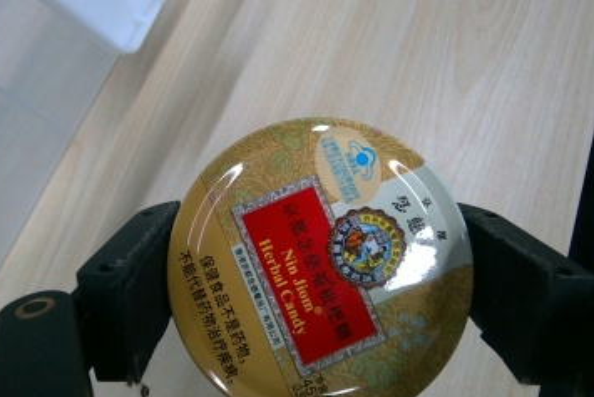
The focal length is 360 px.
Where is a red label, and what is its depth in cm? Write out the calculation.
Position in the image: (322, 304)
Opposite edges: (276, 202), (341, 349)
Size in the image = √((341 - 276)² + (349 - 202)²) = 161 px
Actual size ≈ 3.4 cm
Distance = focal length · actual size / size in the image = 360 · 3.4 / 161 = 7.6 cm
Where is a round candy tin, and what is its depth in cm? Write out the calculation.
Position in the image: (322, 270)
Opposite edges: (169, 259), (471, 259)
Size in the image = 471 - 169 = 302 px
Actual size ≈ 6.6 cm
Distance = focal length · actual size / size in the image = 360 · 6.6 / 302 = 7.9 cm
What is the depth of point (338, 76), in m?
0.185
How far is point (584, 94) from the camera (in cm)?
18.7
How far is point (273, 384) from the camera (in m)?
0.075
